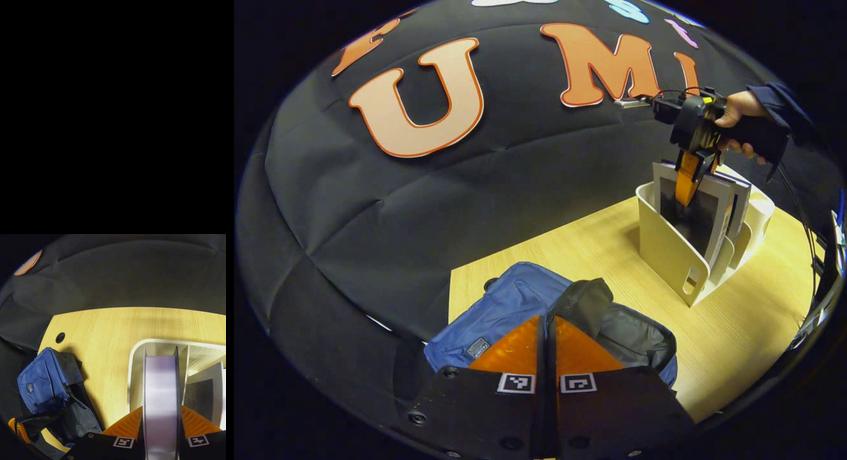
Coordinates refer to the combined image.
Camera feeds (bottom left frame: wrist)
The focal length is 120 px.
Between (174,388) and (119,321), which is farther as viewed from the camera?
(119,321)

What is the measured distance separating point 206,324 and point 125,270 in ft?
1.090

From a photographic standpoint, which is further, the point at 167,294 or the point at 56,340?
the point at 56,340

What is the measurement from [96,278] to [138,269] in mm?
119

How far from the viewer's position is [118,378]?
0.352 metres

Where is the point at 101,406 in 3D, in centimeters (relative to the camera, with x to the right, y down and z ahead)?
(-5.1, 20.6, 33.8)

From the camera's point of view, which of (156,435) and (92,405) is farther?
(92,405)

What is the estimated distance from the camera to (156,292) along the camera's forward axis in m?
0.300

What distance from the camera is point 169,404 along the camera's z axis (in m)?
0.095

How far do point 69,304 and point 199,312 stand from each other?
0.510 meters

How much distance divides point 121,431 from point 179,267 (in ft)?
1.040

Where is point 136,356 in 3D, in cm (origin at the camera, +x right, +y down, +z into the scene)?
(3.9, 1.7, 19.4)

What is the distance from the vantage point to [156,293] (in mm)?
307

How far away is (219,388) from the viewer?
8.0cm

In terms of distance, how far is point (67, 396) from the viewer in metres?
0.302

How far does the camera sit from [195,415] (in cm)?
8.1

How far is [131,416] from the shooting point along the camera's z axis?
4.26 inches

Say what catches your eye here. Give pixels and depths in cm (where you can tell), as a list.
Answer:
- schoolbag (40, 382)
- wooden table (104, 331): 43.7 cm
- book (160, 386): 10.9 cm
